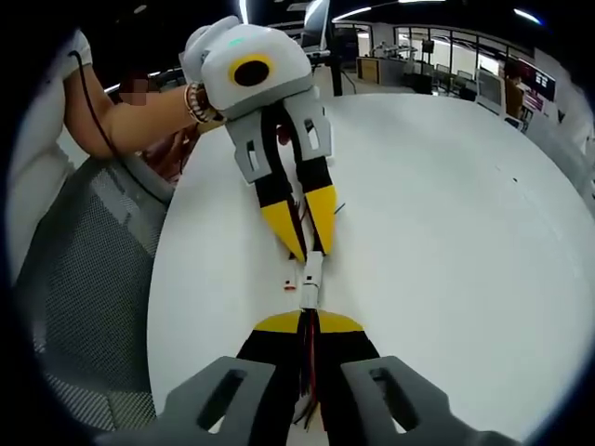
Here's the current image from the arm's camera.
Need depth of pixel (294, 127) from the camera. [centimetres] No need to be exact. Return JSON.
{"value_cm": 14}

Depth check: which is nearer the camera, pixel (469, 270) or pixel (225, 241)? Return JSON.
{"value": "pixel (469, 270)"}

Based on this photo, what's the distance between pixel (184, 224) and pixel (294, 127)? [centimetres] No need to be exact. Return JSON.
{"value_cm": 20}

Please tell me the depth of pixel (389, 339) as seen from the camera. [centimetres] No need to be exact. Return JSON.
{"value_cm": 12}

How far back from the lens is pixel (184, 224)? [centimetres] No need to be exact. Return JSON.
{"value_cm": 23}

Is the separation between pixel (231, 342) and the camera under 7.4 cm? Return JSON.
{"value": false}

